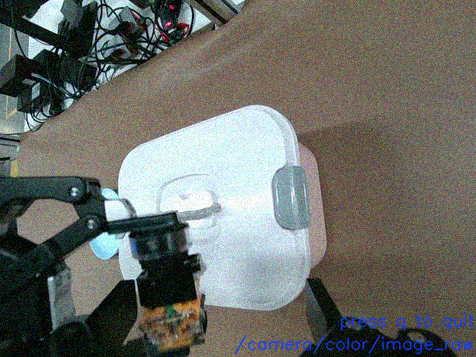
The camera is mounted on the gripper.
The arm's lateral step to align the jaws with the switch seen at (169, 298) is 3 cm to the left.
